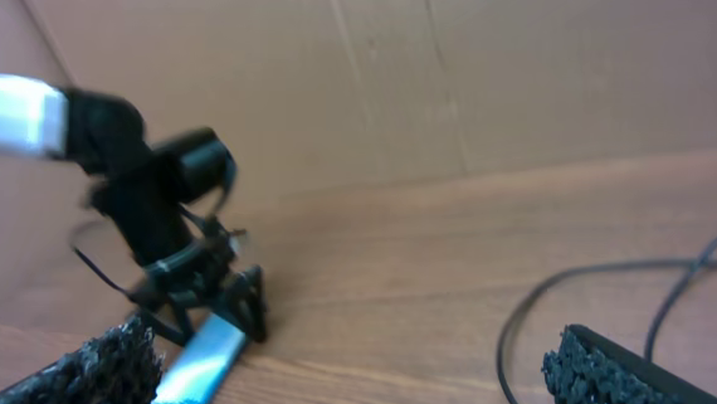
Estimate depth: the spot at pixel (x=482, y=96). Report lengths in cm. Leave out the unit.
58.2
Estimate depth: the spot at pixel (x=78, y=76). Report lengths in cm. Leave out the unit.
89.6
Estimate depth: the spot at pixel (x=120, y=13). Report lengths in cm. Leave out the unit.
76.7
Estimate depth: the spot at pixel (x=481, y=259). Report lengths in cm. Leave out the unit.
45.4
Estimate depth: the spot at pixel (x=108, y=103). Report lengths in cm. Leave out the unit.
34.2
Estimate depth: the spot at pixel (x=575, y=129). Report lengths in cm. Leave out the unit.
55.4
